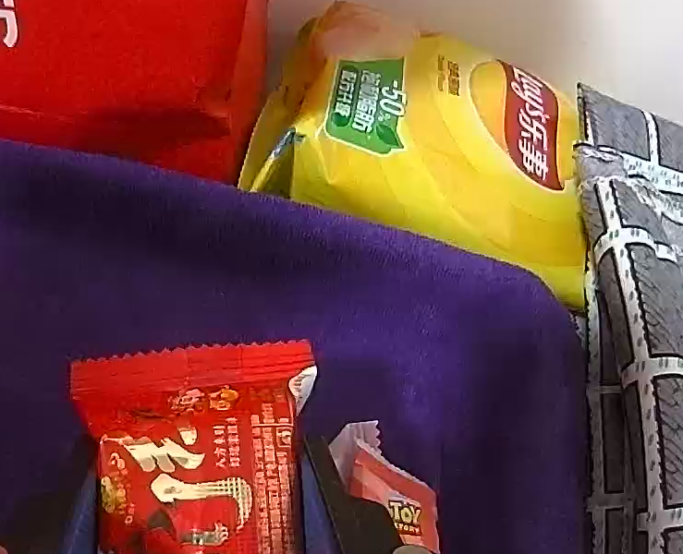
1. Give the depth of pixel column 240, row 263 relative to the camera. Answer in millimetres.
around 180 mm
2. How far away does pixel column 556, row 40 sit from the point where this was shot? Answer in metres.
around 0.257 m
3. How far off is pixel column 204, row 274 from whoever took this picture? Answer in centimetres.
around 18.1 cm
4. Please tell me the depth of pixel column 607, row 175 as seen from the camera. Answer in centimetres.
around 18.3 cm
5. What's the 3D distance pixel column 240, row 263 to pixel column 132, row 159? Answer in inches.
around 1.9 in
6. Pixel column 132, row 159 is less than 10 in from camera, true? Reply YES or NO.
YES
